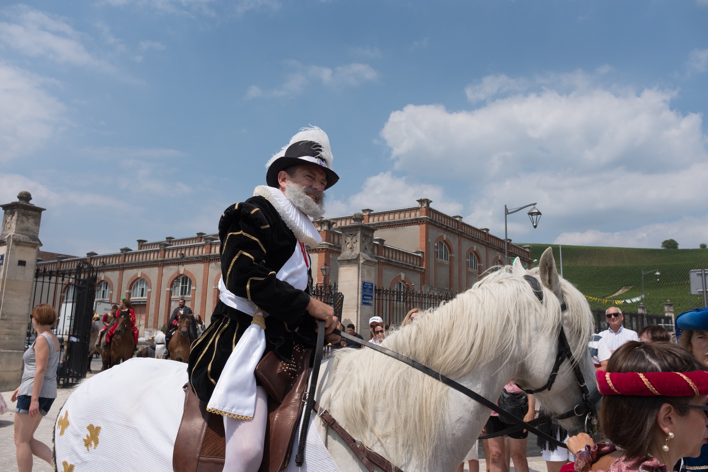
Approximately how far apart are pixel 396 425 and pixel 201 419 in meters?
0.91

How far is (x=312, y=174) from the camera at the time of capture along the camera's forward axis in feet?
8.56

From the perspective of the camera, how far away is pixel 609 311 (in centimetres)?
718

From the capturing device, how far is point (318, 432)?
2.10 m

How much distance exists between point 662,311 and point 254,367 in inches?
2314

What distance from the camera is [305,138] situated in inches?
104

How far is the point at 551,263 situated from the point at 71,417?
9.18 feet

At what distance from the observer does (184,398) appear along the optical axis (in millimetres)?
2414

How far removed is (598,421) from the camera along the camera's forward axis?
1.87m

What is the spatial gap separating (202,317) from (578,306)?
2922 centimetres

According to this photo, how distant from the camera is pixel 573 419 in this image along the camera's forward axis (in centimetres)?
230

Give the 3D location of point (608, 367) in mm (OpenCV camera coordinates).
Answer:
(933, 481, 1717)

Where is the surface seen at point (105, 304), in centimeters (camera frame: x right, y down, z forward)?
(-1287, 353, 2431)

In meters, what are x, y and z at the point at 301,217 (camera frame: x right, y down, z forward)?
(-0.28, -0.10, 2.49)

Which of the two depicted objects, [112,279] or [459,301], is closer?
[459,301]

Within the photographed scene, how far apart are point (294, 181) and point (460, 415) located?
57.6 inches

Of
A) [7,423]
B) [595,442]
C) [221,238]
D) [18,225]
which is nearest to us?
[595,442]

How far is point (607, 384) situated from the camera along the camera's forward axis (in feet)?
5.10

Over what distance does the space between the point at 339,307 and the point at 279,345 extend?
32.0ft

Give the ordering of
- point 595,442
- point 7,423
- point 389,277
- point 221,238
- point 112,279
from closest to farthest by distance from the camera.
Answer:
1. point 595,442
2. point 221,238
3. point 7,423
4. point 389,277
5. point 112,279

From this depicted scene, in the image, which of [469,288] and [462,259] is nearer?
[469,288]

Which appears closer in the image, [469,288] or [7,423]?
[469,288]

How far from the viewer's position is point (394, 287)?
28516 millimetres
